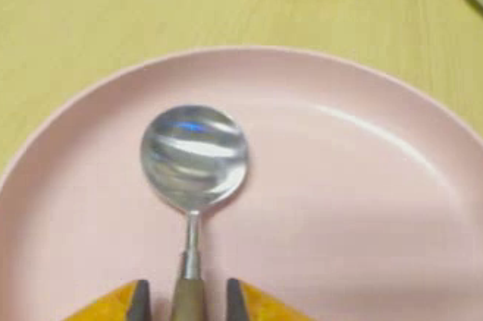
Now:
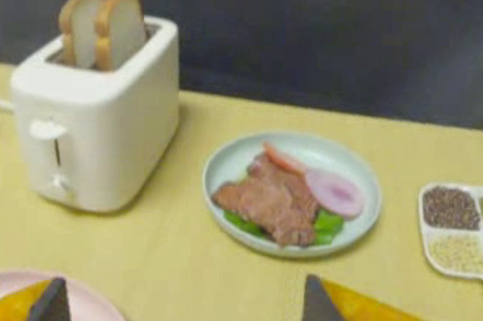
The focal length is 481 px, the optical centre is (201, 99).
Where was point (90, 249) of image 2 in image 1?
[323, 30]
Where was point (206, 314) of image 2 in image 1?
out of view
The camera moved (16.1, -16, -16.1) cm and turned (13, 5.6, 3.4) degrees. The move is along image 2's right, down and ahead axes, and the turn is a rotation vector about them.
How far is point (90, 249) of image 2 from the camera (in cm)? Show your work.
Match in image 1: (323, 30)
Lens distortion: too large to triangulate
Depth by eye ≈ 46.1 cm
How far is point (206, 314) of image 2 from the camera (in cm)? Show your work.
Match in image 1: out of view, so can't triangulate
Depth by eye ≈ 39.6 cm
